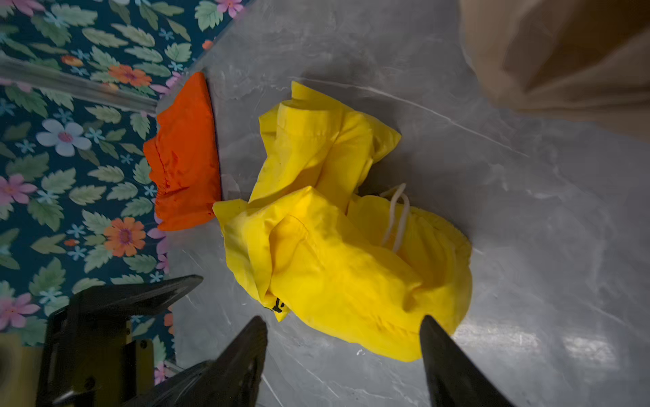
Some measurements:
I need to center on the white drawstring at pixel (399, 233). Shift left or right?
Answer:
right
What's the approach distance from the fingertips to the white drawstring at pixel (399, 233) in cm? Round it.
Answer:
9 centimetres
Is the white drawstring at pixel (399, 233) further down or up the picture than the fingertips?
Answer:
up
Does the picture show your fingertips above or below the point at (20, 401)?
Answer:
above
